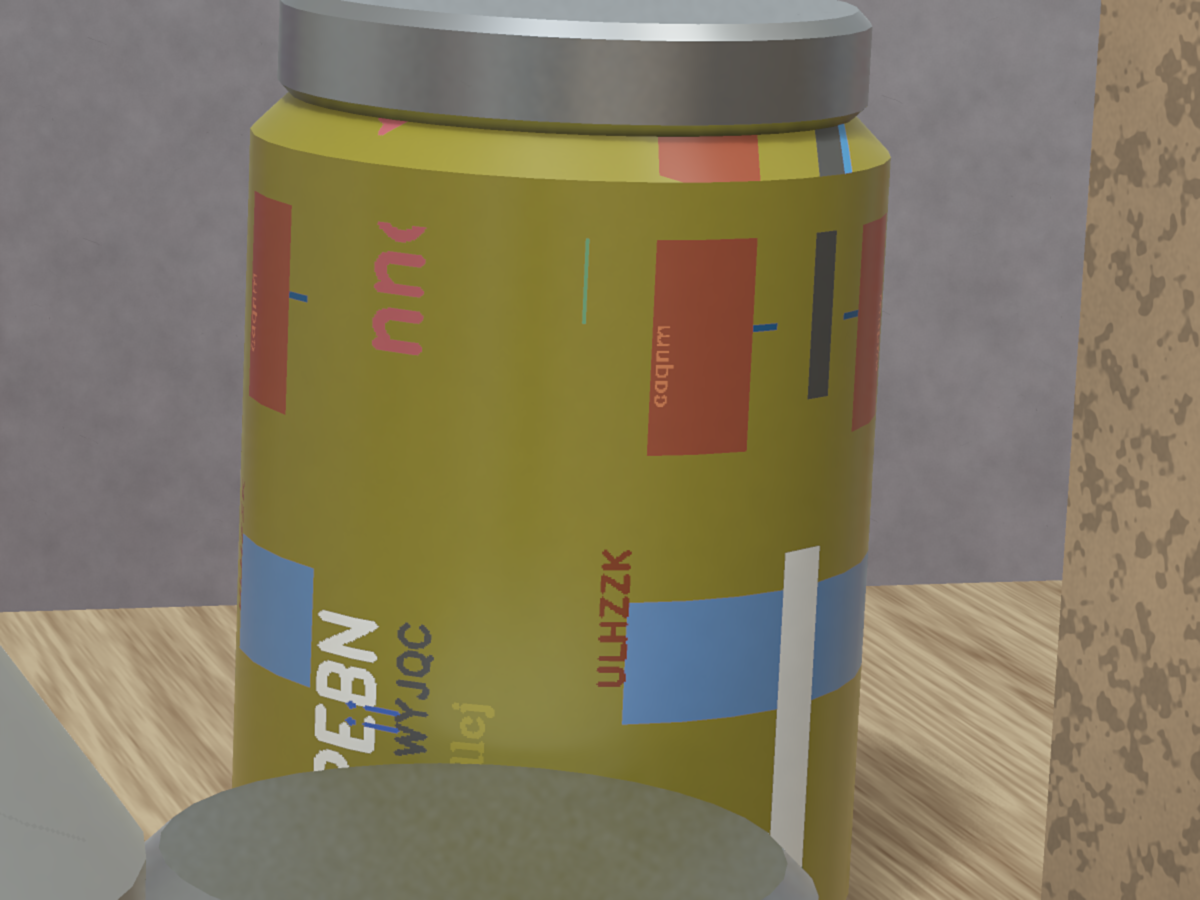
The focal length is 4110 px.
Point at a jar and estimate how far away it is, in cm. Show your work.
Location: (565, 398)
Endpoints: (242, 416), (873, 452)
Size in pixels = sqrt((873 - 242)**2 + (452 - 416)**2) = 632 px
Actual size ~ 8.8 cm
Distance from the camera = focal length * actual size / size in pixels = 4110 * 8.8 / 632 = 57.2 cm
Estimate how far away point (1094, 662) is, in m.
0.493
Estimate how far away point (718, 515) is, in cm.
54.5
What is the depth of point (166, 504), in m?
3.905
